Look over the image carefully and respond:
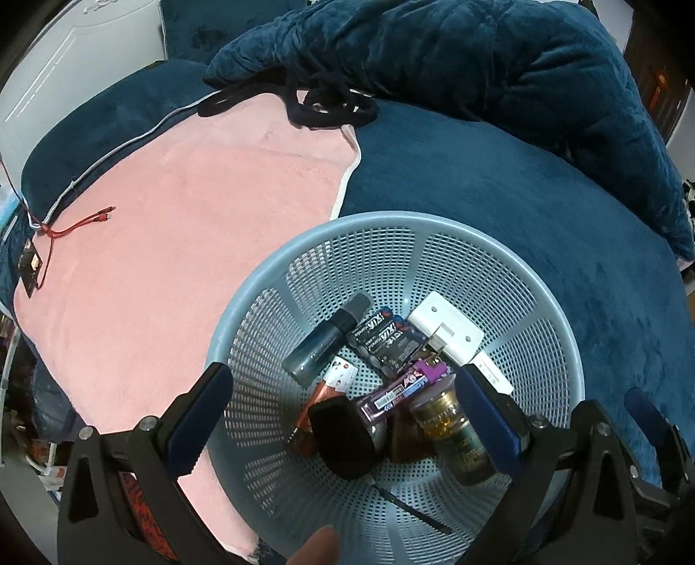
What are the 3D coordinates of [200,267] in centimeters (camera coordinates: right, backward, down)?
(-14.9, -24.3, -2.4)

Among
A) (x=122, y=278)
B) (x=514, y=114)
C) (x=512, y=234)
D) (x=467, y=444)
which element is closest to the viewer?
(x=467, y=444)

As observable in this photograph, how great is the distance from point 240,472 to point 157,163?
47.0cm

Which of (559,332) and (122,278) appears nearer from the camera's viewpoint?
(559,332)

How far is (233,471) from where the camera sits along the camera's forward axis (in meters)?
0.109

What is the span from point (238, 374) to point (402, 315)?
14.6cm

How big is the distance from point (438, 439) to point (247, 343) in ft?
0.455

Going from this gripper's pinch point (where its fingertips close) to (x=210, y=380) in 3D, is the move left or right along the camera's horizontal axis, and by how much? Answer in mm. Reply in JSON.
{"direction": "left", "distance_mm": 51}

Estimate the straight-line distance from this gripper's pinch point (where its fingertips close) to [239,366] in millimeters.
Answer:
72

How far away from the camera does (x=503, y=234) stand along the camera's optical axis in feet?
0.963

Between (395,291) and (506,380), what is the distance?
0.415 ft

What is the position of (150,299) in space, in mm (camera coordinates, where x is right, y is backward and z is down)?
(-202, -221, 9)

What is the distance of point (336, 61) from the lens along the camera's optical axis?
422 mm

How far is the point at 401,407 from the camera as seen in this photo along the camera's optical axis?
178mm

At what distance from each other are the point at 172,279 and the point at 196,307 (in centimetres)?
4.9

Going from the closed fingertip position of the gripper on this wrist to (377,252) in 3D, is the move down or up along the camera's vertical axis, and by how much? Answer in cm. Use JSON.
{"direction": "up", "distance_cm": 6.5}

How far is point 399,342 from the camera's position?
0.201m

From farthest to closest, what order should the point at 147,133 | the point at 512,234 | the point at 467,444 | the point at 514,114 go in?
1. the point at 514,114
2. the point at 147,133
3. the point at 512,234
4. the point at 467,444

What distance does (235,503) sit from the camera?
9.7 centimetres

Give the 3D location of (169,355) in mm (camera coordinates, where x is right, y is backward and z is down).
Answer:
(-161, -199, 59)

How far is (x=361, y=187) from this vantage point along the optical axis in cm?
31.6

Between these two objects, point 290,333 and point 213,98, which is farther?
point 213,98

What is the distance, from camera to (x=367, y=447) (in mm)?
153

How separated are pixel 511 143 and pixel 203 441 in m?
0.662

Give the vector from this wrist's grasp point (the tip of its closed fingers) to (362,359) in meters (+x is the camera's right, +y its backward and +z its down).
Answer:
(0.013, -0.084, 0.022)

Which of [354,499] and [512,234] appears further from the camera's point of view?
[512,234]

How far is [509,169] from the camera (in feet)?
1.248
